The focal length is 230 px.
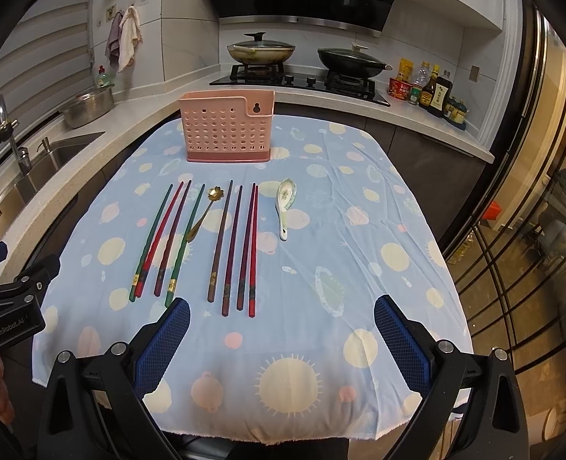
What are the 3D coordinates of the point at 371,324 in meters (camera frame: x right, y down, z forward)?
(0.108, 0.114, 0.245)

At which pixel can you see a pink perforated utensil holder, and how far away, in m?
[228, 130], 0.408 m

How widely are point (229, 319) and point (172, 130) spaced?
575 millimetres

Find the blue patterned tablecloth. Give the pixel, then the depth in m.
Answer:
(319, 339), 0.232 m

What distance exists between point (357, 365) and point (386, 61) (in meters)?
1.423

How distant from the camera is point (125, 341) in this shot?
0.200 meters

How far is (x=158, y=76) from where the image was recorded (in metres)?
0.681

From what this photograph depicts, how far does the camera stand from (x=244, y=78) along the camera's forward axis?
0.858 m

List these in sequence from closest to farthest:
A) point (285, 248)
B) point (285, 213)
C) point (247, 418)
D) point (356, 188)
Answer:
1. point (247, 418)
2. point (285, 248)
3. point (285, 213)
4. point (356, 188)

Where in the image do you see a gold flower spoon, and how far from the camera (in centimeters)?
[202, 217], 34.5 centimeters

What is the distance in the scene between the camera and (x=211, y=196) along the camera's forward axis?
369mm

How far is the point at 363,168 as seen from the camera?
48.8cm

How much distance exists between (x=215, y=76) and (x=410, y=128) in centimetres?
97.9

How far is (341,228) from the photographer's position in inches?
13.78

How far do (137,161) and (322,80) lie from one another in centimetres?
92.2

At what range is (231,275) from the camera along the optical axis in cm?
27.9

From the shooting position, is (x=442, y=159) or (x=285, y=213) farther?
(x=442, y=159)

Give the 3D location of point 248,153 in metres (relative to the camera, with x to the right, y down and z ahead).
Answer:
(-0.072, -0.159, 0.453)

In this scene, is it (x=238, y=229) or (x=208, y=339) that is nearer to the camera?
(x=208, y=339)

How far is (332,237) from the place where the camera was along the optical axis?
338 mm

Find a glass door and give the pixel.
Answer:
(521,228)

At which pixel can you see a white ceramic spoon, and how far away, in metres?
(284, 206), 0.371 metres
